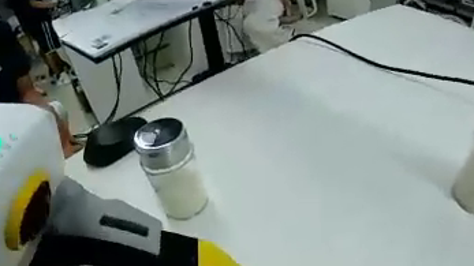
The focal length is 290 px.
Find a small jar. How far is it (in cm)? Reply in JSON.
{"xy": [164, 148], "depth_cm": 21.8}
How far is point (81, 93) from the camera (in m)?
2.054
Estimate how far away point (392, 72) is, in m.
0.393
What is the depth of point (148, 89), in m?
1.967
